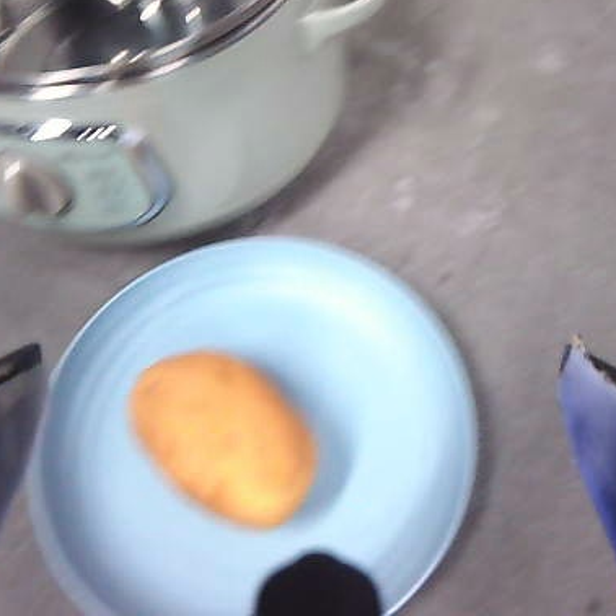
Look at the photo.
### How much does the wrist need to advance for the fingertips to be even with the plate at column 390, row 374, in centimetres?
About 19.5 centimetres, forward only.

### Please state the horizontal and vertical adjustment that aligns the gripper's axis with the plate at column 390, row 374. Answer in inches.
It's 1.7 inches to the right and 5.1 inches down.

